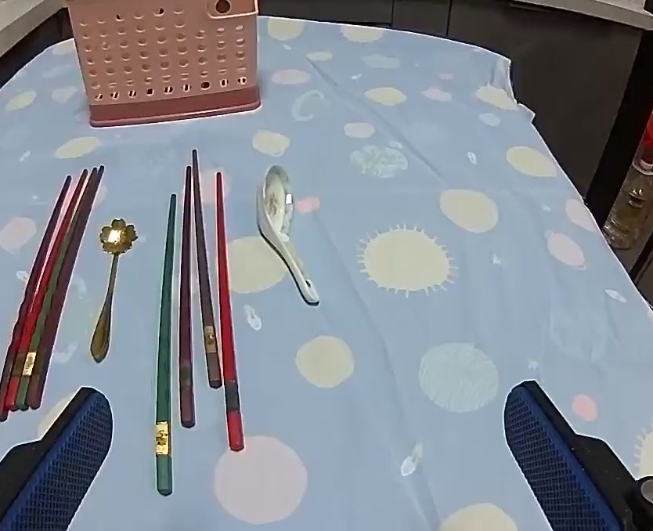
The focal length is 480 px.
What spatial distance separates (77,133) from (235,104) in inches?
6.75

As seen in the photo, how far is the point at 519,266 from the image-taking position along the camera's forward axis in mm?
339

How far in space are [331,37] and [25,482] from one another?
26.38 inches

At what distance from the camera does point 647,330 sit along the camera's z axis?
0.30 m

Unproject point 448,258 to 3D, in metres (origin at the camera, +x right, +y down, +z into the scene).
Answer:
(0.087, -0.005, 0.341)

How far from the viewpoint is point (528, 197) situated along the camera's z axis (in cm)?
39.9

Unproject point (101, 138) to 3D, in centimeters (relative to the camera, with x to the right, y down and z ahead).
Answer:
(-22.5, -12.7, 43.8)

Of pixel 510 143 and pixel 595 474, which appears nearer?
pixel 595 474

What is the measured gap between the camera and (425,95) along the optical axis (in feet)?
1.72

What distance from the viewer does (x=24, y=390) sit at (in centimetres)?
24.3

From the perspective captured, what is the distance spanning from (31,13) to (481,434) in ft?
3.00

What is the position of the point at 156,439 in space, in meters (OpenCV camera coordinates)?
(-0.088, 0.091, 0.230)

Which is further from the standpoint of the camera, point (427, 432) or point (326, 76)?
point (326, 76)

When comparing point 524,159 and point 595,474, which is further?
point 524,159

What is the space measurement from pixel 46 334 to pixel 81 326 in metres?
0.03

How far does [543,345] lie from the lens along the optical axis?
289 mm

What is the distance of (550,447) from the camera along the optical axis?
0.09 m

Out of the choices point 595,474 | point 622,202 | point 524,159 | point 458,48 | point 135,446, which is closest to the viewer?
point 595,474

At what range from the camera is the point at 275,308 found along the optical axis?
0.30 m

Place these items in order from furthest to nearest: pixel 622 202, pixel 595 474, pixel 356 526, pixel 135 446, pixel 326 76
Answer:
pixel 622 202, pixel 326 76, pixel 135 446, pixel 356 526, pixel 595 474

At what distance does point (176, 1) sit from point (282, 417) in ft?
1.20

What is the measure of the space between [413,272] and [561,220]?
15.8 cm

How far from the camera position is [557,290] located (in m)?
0.32
